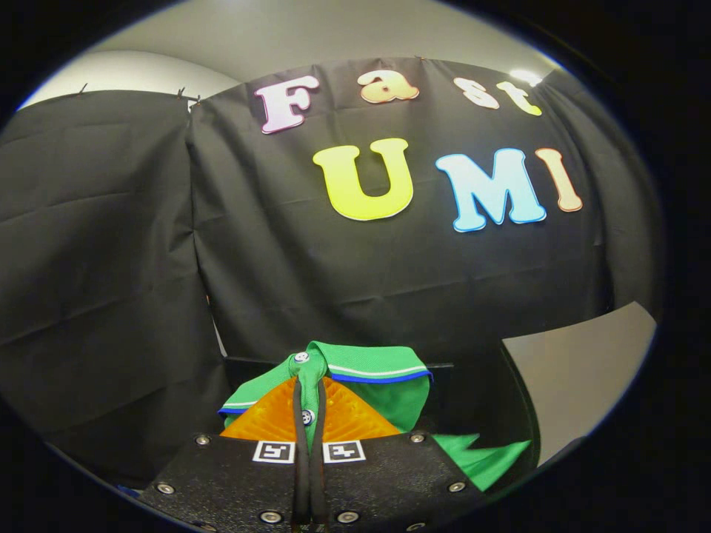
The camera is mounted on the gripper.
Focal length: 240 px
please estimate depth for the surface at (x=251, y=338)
Somewhere near 0.713 m.
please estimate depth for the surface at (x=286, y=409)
Somewhere near 0.090 m.
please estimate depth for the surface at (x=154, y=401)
Somewhere near 0.413 m.
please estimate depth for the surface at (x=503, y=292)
Somewhere near 0.713 m.
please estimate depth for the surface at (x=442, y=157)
Somewhere near 0.703 m.
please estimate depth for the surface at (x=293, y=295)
Somewhere near 0.745 m.
